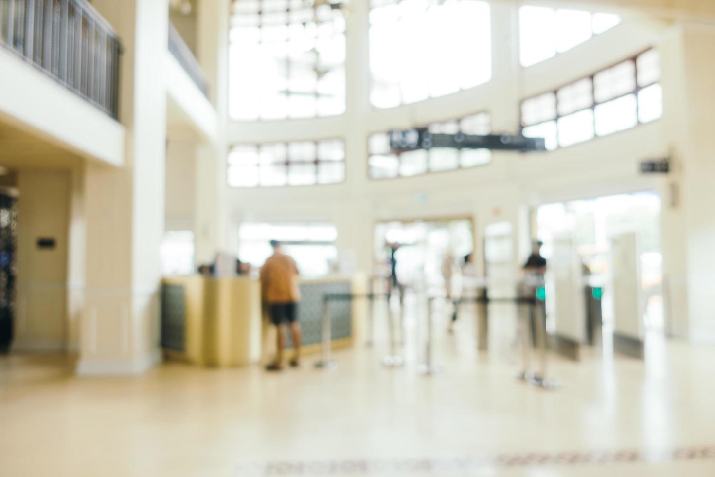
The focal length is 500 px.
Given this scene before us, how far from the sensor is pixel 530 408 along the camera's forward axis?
4.54 metres

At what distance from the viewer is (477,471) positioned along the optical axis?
3127mm

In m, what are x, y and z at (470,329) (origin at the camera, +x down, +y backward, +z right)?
(1.80, -9.93, 2.22)

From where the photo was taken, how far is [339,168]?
1545 cm

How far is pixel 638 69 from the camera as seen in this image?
380 inches

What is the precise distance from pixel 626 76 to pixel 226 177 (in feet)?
35.7

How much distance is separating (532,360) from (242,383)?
3.94 metres

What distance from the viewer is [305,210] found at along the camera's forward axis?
15.5m

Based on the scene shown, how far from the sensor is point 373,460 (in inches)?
130

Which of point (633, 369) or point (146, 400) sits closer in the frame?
point (146, 400)

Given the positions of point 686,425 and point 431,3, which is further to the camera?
point 431,3

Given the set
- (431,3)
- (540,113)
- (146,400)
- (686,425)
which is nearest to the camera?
(686,425)

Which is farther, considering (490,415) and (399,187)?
(399,187)

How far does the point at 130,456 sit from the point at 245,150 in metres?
12.9

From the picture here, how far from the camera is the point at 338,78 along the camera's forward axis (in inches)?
619

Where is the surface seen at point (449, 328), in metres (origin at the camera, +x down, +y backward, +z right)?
(1.76, -9.88, 1.80)

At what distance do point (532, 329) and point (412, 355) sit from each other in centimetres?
194

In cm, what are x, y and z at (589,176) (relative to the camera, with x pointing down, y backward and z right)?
(-129, -1057, 488)

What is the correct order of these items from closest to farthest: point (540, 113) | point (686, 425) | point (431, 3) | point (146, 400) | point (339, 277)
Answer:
1. point (686, 425)
2. point (146, 400)
3. point (339, 277)
4. point (540, 113)
5. point (431, 3)

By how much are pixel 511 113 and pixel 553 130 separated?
1.25 meters

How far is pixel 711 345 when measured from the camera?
25.9 feet

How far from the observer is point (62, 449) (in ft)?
11.9

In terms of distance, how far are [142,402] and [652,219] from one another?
30.0 ft
